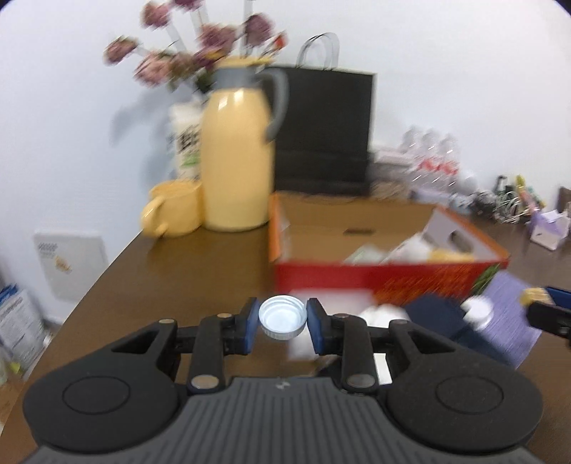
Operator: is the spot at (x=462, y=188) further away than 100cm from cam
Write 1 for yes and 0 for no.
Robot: 0
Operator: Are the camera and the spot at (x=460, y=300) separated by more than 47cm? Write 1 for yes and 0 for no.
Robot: 0
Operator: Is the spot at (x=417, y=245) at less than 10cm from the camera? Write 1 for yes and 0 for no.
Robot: 0
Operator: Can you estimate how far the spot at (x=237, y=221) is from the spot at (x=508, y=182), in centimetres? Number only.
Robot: 93.0
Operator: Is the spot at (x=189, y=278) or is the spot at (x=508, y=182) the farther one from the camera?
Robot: spot at (x=508, y=182)
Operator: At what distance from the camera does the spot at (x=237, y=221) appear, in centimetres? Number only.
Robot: 47.0
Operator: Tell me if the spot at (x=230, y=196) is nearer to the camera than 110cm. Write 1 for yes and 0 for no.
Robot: 1
